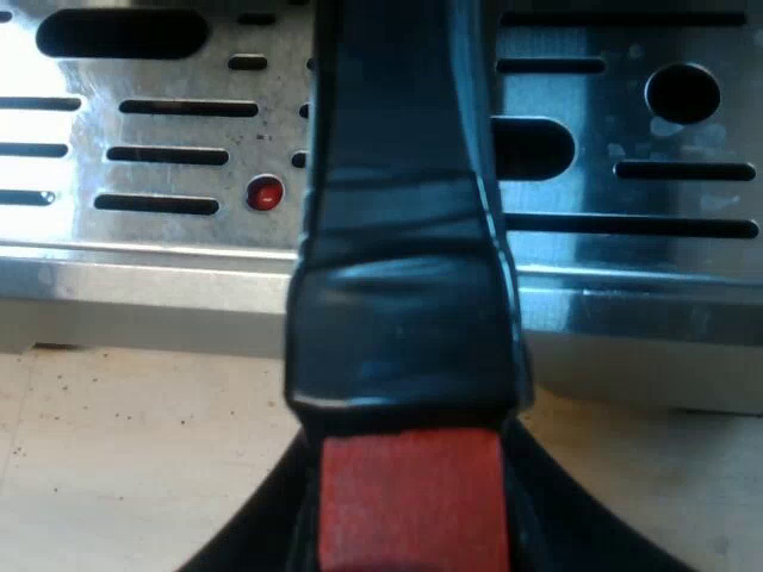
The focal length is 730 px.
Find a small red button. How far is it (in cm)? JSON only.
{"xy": [264, 192], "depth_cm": 20.4}
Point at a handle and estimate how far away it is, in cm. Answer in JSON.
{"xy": [405, 298], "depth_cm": 8.7}
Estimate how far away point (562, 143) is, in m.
0.197
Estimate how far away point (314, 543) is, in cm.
7.7
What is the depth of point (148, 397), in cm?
24.6
